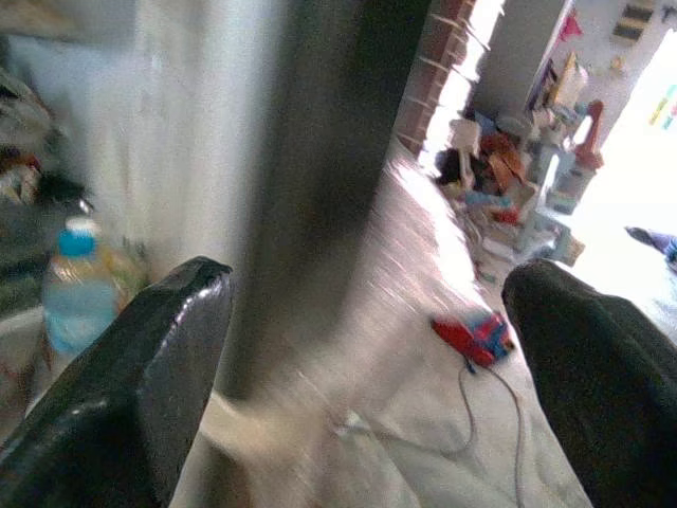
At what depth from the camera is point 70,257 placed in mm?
397

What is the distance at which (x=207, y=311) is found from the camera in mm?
85

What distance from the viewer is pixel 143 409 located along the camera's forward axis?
0.060m

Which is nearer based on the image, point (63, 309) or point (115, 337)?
point (115, 337)

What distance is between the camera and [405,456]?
1041mm

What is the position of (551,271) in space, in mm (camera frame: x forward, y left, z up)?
(90, -45, -4)

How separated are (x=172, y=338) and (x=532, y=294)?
0.071 metres

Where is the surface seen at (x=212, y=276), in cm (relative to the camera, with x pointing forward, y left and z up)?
(8.8, 2.5, -0.5)

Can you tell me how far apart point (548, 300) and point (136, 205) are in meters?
0.702

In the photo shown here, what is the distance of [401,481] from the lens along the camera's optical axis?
982 millimetres

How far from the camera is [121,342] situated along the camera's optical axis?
0.064 meters

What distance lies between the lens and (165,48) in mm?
554

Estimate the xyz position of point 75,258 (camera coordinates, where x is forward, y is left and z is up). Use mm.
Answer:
(398, 242, -7)

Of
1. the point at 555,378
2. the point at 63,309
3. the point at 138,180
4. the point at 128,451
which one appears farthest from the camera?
the point at 138,180

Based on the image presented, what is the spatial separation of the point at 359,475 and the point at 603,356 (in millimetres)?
1024

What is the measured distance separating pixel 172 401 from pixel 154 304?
1.6 centimetres

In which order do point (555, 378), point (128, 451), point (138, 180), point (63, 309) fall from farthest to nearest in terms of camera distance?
1. point (138, 180)
2. point (63, 309)
3. point (555, 378)
4. point (128, 451)

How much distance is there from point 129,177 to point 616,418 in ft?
2.373

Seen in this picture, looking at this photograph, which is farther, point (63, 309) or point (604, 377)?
point (63, 309)

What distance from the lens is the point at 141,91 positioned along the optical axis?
2.004 feet

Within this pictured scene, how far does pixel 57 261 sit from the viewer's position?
40.1 centimetres

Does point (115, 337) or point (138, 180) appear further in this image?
point (138, 180)
